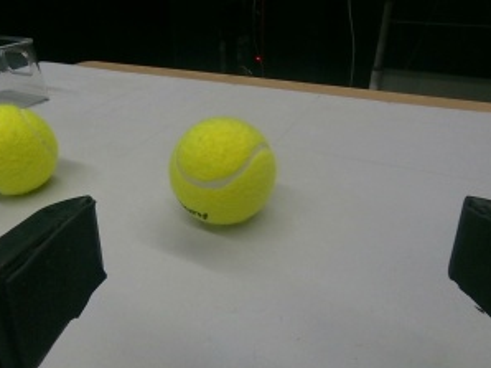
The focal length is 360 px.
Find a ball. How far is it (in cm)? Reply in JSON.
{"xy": [223, 159], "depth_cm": 19.6}
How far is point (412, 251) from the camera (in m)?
0.213
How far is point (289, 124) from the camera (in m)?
0.371
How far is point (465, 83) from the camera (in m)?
1.456
